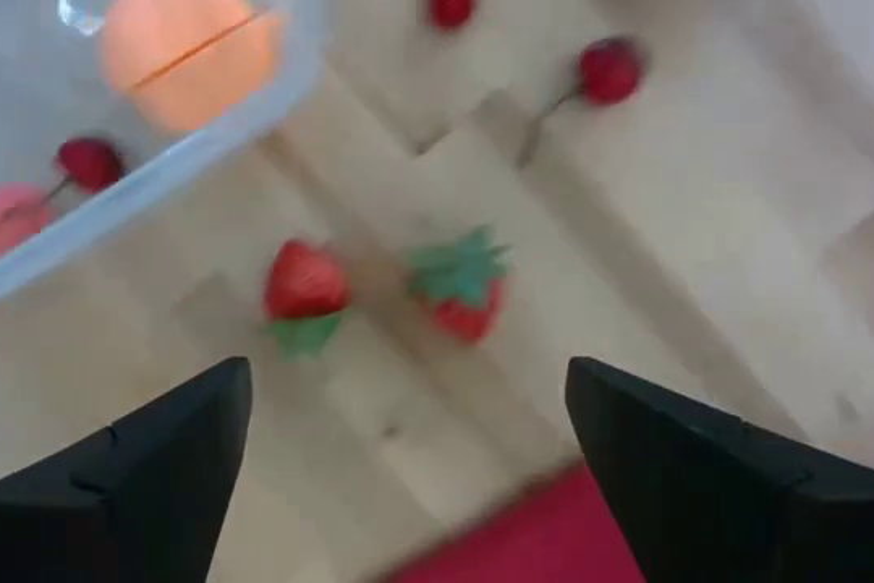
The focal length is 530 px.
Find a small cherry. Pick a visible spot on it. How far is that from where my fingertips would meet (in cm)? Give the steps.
Where the fingertips would meet: at (426, 382), depth ~ 10.9 cm
Small cherry: at (89, 159), depth ~ 19.7 cm
Forward = object depth - fingertip depth = 19.7 - 10.9 = 8.8 cm
Right of the fingertips ~ -11.7 cm
Down from the fingertips ~ -6.8 cm
Straight-line distance = sqrt(forward**2 + right**2 + down**2) = sqrt(8.8**2 + (-11.7)**2 + (-6.8)**2) = 16.1 cm
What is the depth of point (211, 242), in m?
0.207
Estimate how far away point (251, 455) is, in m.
0.211
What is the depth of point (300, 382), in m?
0.209
